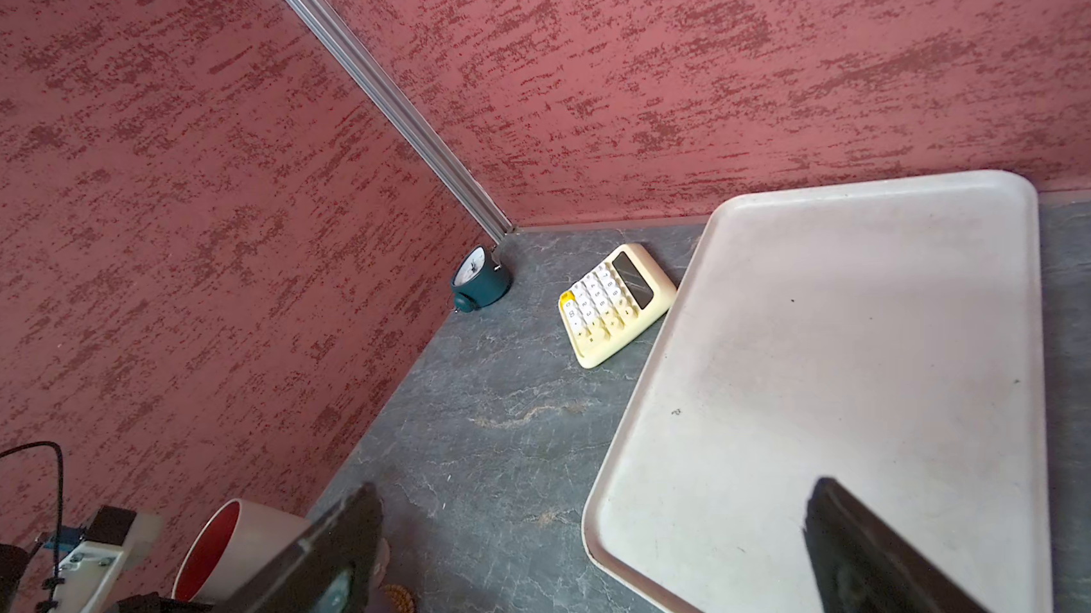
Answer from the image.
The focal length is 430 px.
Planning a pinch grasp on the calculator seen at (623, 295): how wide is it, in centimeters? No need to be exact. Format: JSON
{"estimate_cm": 13}

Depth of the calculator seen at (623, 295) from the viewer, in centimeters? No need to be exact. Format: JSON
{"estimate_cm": 49}

